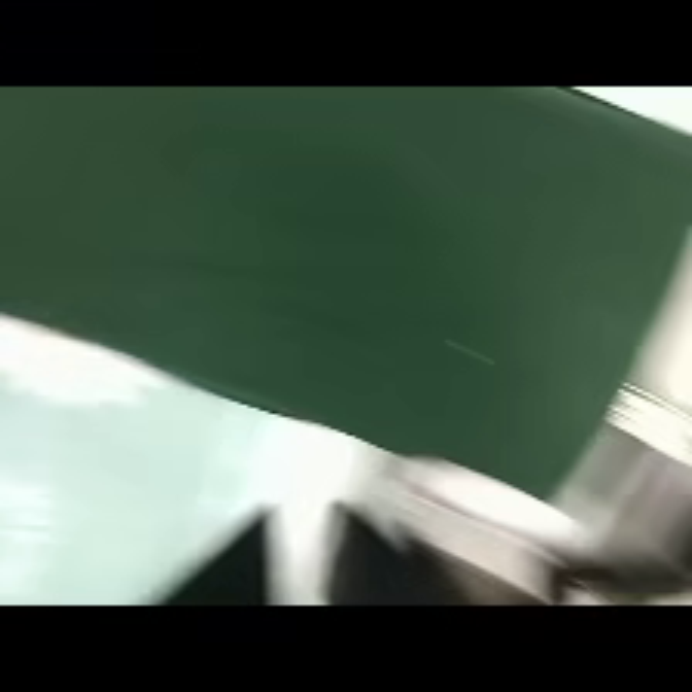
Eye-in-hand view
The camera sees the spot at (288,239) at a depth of 38.0 cm.
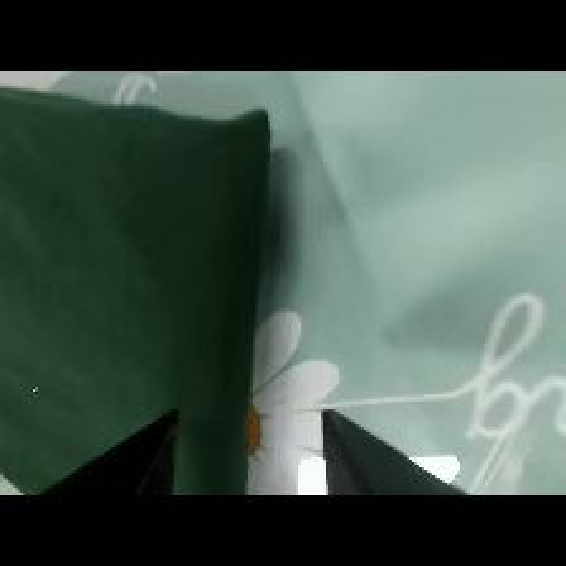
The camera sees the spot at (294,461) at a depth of 21.7 cm.
